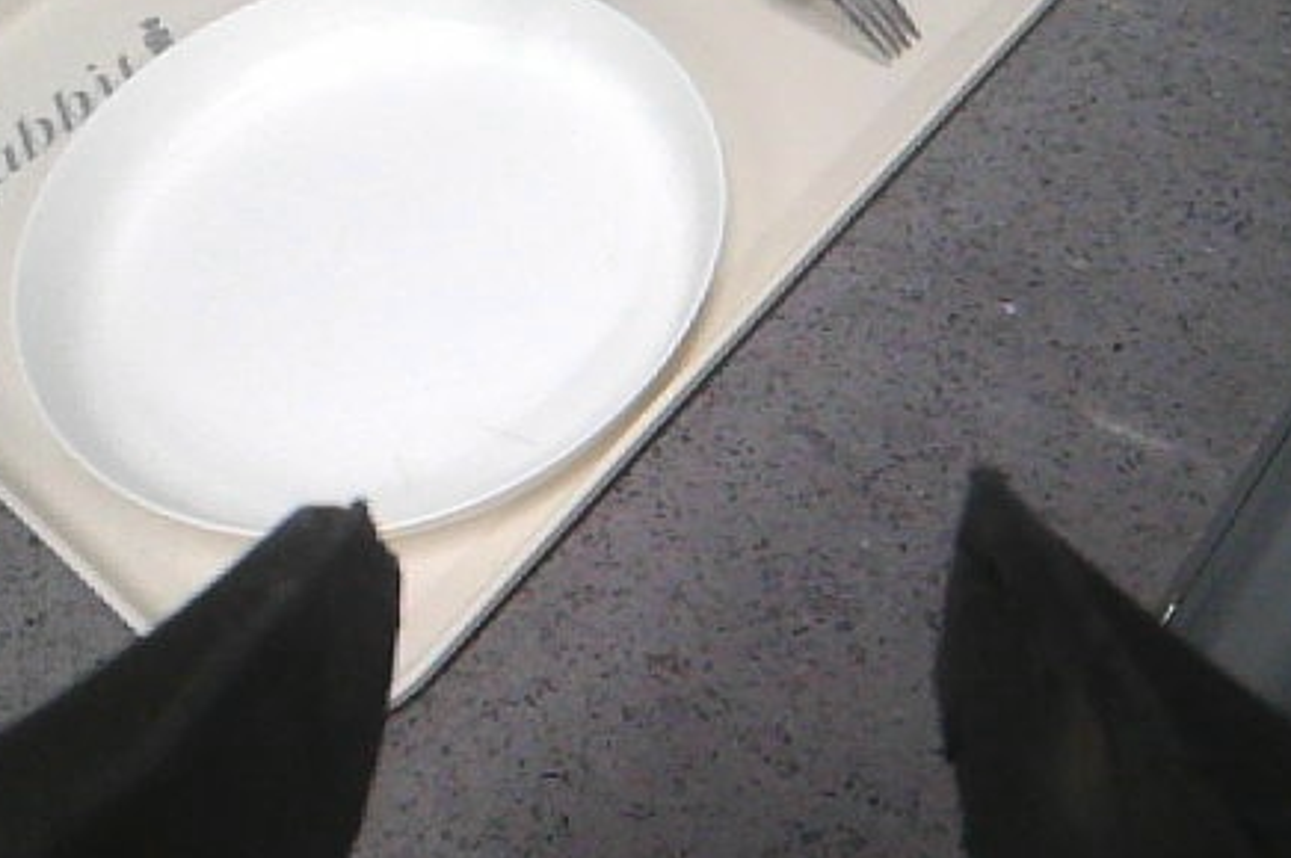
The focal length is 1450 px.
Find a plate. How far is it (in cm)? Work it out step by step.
Pixel: (380, 241)
Endpoints: (22, 250), (718, 250)
Apparent span = 718 - 22 = 696 px
Physical span: about 18.1 cm
Distance = focal length * physical span / apparent span = 1450 * 18.1 / 696 = 37.7 cm
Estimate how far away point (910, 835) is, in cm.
29.4
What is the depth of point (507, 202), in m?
0.39
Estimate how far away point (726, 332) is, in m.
0.36
